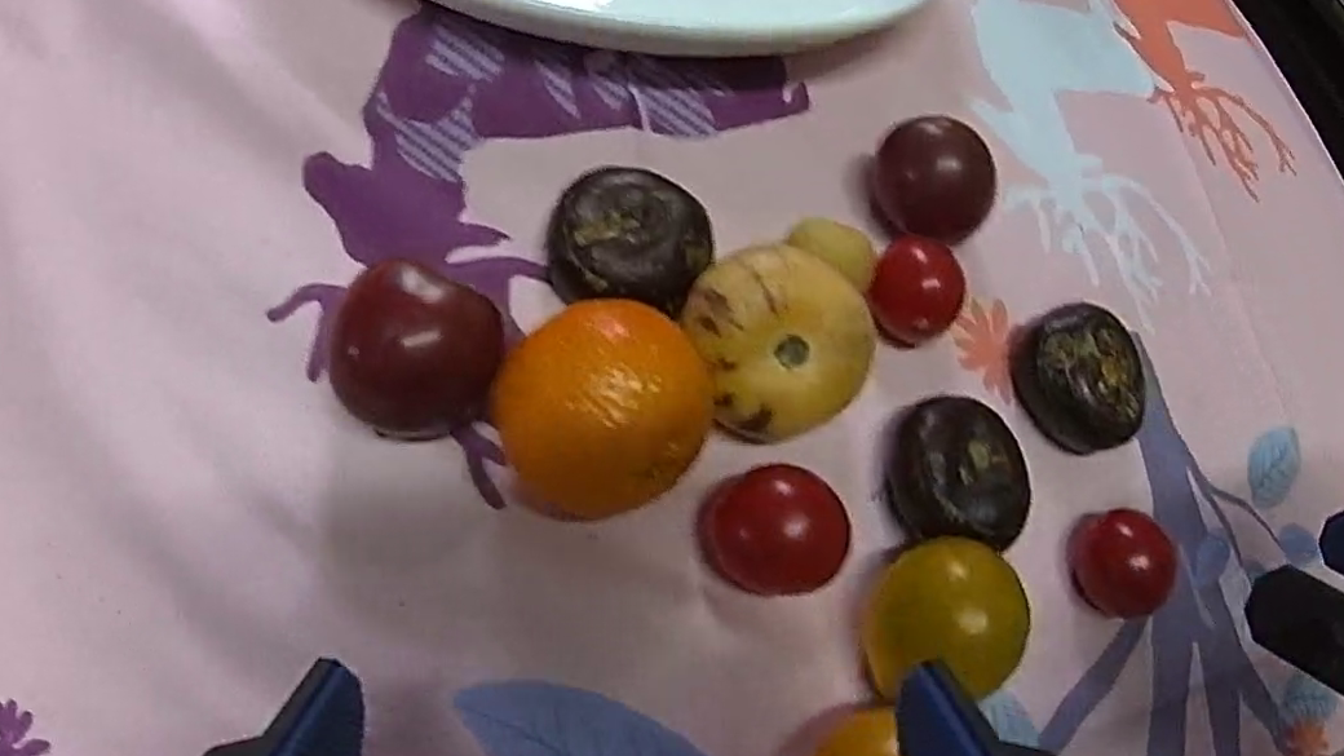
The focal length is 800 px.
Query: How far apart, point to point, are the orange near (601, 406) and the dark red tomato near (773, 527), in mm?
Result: That's roughly 48 millimetres.
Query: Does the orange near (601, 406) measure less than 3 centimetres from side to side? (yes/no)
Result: No
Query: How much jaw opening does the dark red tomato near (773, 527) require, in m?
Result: Looks like 0.035 metres.
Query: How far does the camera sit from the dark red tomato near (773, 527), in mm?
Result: Around 172 millimetres.
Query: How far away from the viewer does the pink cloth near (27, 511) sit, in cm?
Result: It's 16.0 centimetres away.
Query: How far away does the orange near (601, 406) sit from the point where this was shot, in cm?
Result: 15.6 centimetres from the camera.
